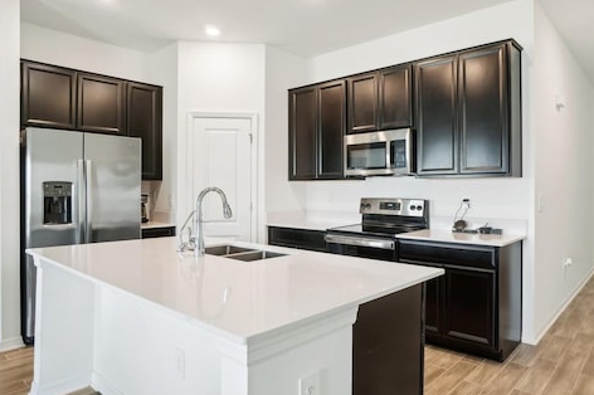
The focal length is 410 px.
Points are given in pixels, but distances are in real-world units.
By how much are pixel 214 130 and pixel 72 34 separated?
5.44ft

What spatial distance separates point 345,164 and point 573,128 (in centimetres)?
269

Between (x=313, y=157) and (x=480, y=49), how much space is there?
198 cm

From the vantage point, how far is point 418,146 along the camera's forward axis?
3.47 meters

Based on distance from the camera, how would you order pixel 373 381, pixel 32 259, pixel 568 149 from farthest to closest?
pixel 568 149 → pixel 32 259 → pixel 373 381

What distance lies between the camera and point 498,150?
297 cm

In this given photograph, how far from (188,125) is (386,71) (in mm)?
2107

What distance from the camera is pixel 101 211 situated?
3.76m

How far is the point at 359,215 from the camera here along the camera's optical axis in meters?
4.39

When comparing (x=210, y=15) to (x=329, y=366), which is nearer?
(x=329, y=366)

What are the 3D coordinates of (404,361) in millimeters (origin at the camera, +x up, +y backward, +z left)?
(-710, -1754, -468)

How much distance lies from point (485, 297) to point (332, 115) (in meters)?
2.29

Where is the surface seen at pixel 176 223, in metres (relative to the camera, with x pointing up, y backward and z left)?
(-0.27, -4.42, 1.22)

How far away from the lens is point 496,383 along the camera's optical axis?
2.55 m

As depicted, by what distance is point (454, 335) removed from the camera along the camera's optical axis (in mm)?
2996

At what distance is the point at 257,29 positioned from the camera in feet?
13.4

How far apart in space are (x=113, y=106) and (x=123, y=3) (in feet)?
3.52

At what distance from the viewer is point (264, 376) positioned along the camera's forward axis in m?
1.11

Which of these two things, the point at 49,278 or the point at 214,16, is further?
the point at 214,16

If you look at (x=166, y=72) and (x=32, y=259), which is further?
(x=166, y=72)

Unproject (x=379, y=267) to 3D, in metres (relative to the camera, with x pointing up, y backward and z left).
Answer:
(-0.32, -1.84, -0.38)

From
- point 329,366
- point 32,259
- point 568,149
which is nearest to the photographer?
point 329,366

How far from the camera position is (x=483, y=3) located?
10.6ft
